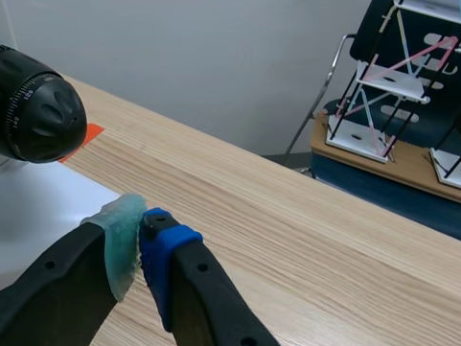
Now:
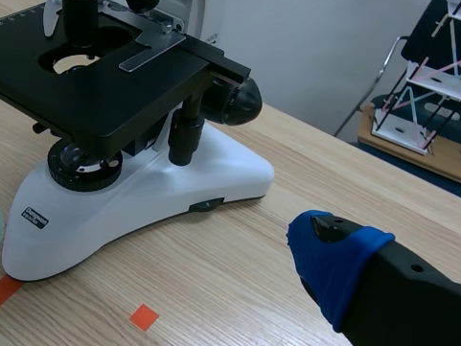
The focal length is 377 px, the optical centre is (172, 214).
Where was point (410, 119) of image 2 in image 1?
[366, 124]
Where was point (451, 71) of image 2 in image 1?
[404, 69]
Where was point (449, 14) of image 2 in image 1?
[396, 5]
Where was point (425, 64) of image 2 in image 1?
[375, 62]
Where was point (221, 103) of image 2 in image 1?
[1, 126]
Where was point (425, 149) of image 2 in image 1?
[385, 156]
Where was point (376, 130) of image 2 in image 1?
[330, 139]
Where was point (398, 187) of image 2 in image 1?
[350, 222]
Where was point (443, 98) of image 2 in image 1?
[399, 99]
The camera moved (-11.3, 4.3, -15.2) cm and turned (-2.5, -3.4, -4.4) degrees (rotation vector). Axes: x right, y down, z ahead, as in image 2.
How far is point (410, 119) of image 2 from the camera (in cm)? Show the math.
Same point in image 1: (366, 124)
Lens distortion: small
Without the rotation = (366, 124) rotated by (2.5, 3.4, 4.4) degrees = (405, 120)
Parallax in x = 405 - 410 = -5 px, too small to triangulate
Depth by eye ~ 112.0 cm
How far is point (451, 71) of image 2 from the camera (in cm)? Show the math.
Same point in image 1: (404, 69)
Lens distortion: too large to triangulate
Depth by eye ~ 96.4 cm
